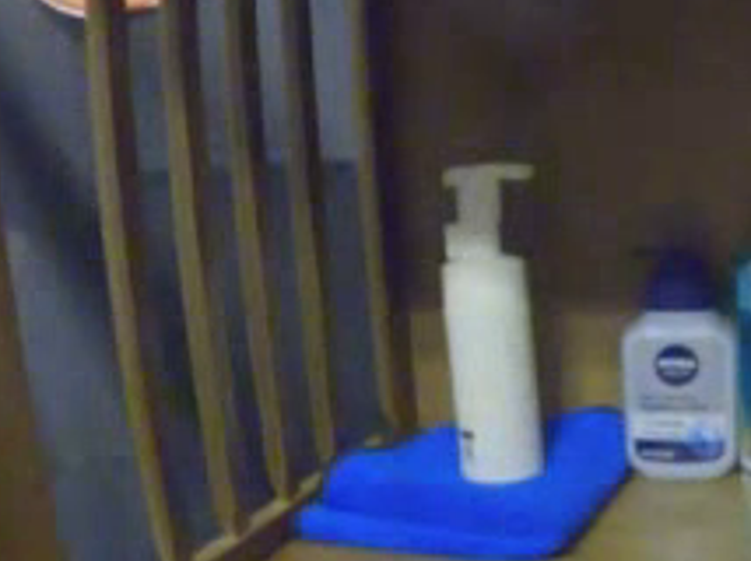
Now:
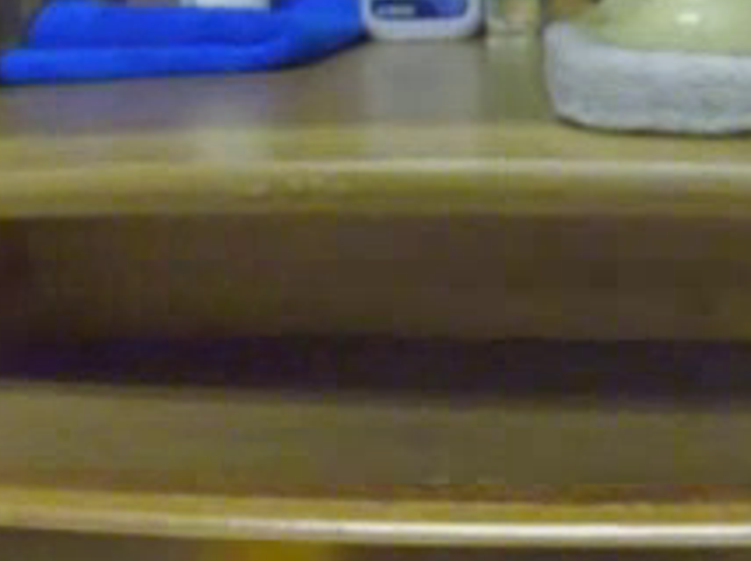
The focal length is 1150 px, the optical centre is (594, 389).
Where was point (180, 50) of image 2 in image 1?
[462, 534]
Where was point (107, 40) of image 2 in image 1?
[393, 511]
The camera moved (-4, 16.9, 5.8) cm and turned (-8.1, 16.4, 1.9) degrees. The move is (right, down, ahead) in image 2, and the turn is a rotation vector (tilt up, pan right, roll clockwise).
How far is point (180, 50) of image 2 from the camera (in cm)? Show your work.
In image 1: (462, 534)
Lens distortion: too large to triangulate
Depth by eye ~ 43.7 cm
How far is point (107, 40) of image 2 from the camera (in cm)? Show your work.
In image 1: (393, 511)
Lens distortion: too large to triangulate
Depth by eye ~ 44.2 cm
